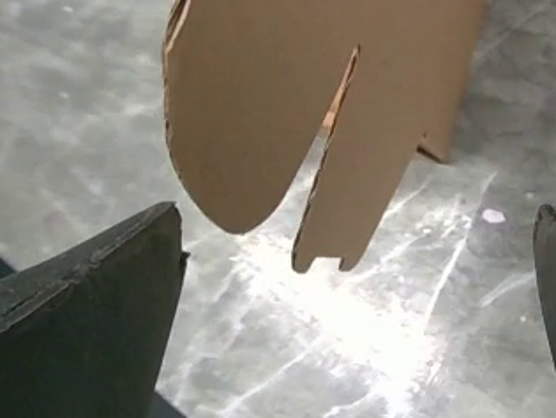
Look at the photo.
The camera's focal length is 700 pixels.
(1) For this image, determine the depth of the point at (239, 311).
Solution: The depth is 0.295 m.
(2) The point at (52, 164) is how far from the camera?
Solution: 0.348 m or so.
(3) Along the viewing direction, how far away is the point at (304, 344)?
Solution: 0.281 m or so.
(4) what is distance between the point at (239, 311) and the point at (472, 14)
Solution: approx 0.151 m
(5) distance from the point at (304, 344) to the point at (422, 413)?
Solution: Around 0.053 m, point to point.
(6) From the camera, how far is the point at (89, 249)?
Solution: I'd say 0.123 m.
